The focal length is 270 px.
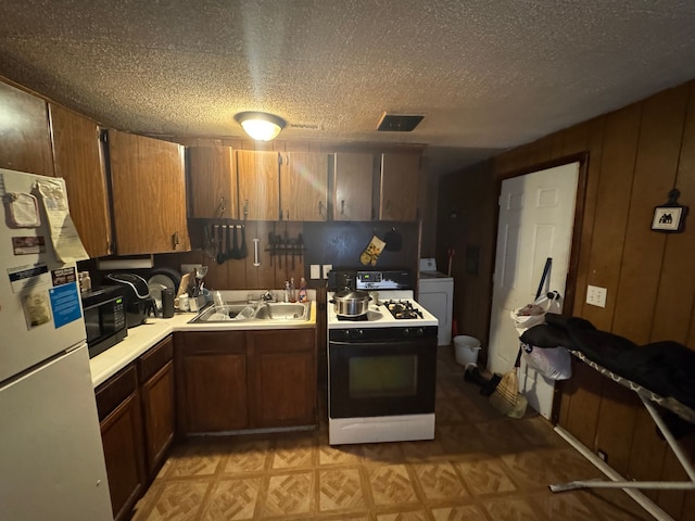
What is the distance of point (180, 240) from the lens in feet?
6.72

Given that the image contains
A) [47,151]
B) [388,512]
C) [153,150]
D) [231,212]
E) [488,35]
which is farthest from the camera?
[231,212]

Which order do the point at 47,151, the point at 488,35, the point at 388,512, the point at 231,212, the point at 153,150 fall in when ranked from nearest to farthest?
1. the point at 488,35
2. the point at 47,151
3. the point at 388,512
4. the point at 153,150
5. the point at 231,212

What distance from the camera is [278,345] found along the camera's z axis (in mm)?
1945

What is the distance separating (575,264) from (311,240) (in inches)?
81.3

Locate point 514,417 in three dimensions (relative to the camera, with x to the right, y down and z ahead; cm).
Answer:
(138, 130, 224)

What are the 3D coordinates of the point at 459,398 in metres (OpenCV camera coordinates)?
(1.04, 1.28, 2.49)

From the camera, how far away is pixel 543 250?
7.31 ft

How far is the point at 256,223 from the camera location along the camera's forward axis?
7.93 feet

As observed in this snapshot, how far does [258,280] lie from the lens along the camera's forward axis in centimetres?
246

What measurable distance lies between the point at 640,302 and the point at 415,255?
1476mm

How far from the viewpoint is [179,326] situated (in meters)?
1.87

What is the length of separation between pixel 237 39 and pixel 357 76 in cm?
55

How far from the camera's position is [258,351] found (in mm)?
1936

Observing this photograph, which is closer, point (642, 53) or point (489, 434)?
point (642, 53)

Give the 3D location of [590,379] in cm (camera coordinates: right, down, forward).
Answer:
(167, 82, 185)

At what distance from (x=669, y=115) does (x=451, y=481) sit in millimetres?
2400

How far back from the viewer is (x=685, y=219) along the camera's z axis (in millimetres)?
1359

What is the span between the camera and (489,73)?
128 cm

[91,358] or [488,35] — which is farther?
[91,358]

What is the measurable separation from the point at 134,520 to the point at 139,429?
442mm

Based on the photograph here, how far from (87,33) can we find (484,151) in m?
2.89

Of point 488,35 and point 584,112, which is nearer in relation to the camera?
point 488,35
